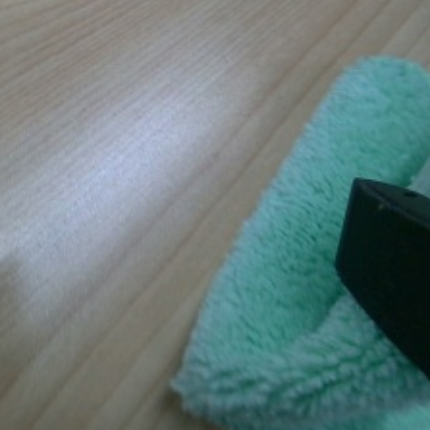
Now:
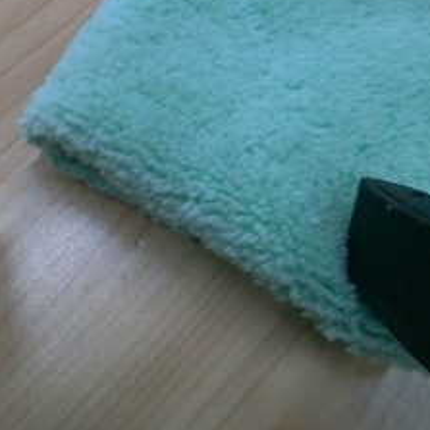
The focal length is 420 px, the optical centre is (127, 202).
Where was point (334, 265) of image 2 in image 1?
moved
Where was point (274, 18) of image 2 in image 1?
hidden
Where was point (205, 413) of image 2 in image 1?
out of view
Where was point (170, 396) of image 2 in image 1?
out of view
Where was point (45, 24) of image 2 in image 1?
[167, 234]
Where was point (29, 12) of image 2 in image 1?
[150, 219]
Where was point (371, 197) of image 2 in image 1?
on the gripper
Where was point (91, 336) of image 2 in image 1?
out of view
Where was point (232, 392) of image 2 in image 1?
out of view
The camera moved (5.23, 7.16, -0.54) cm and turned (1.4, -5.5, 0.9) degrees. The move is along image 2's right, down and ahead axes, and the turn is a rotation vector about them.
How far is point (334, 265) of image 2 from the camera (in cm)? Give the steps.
Match in image 1: it moved, so can't triangulate
Depth by eye ~ 8.7 cm
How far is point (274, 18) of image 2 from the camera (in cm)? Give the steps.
Match in image 1: hidden, so can't triangulate
Depth by eye ~ 11.0 cm
